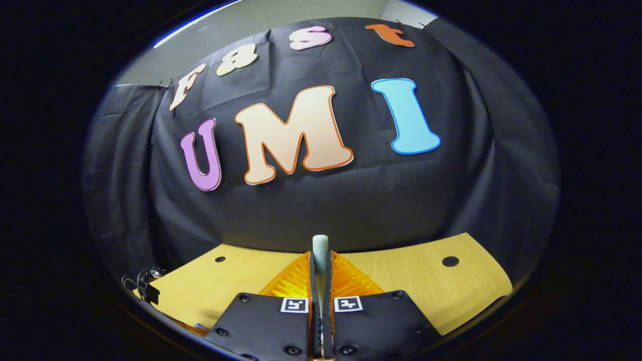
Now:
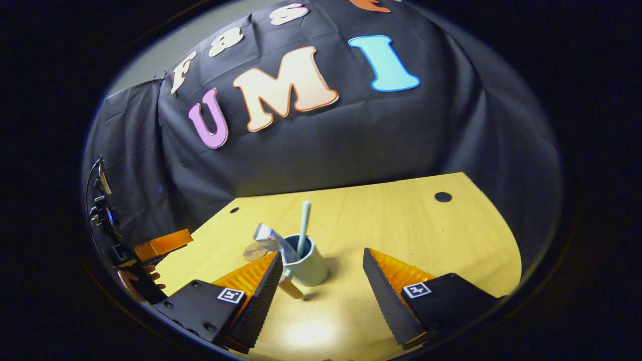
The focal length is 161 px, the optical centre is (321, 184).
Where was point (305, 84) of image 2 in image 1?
[317, 136]
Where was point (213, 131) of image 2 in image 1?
[205, 171]
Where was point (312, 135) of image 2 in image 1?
[318, 197]
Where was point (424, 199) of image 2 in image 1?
[431, 265]
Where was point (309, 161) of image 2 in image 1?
[311, 224]
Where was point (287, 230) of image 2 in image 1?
hidden
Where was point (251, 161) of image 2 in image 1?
[244, 214]
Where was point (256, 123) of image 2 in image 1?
[255, 175]
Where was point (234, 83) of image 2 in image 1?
[237, 118]
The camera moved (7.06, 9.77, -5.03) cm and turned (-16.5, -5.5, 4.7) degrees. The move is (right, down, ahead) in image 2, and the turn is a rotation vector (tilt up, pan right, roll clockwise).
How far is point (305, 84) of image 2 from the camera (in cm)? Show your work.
In image 1: (317, 136)
Lens distortion: too large to triangulate
Estimated depth: about 46.3 cm
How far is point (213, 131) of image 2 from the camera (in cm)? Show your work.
In image 1: (205, 171)
Lens distortion: too large to triangulate
Estimated depth: about 56.7 cm
